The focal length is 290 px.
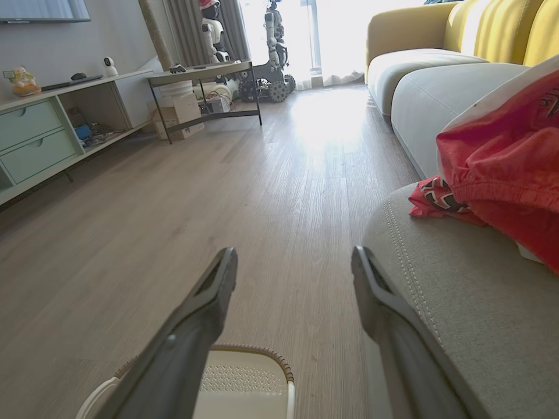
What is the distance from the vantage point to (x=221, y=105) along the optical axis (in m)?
2.814

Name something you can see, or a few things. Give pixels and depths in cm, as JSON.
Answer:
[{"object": "dark-legged table", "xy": [215, 71], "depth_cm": 209.4}, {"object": "seat", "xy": [502, 314], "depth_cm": 22.8}, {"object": "clothing", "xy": [549, 169], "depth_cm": 20.3}]

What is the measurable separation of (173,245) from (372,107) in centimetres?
197.2

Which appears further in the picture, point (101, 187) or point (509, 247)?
point (101, 187)

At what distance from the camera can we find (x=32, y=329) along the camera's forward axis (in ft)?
2.688

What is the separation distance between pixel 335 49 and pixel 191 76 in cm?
214.8

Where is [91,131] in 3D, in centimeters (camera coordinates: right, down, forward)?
(-126.8, -52.9, 198.7)

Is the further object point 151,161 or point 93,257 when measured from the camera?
point 151,161

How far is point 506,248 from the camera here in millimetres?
277

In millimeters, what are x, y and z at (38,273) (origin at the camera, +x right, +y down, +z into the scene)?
(-863, 231, 1053)

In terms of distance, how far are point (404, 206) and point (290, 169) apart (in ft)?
3.645

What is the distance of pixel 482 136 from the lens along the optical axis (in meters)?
0.265

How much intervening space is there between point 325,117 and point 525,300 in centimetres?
220.8

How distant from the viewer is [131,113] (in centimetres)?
211.9

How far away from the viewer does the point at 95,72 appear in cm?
227.2

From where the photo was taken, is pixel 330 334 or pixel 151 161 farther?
pixel 151 161

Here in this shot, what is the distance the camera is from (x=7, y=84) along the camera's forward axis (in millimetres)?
1673

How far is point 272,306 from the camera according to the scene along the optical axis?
0.739 meters
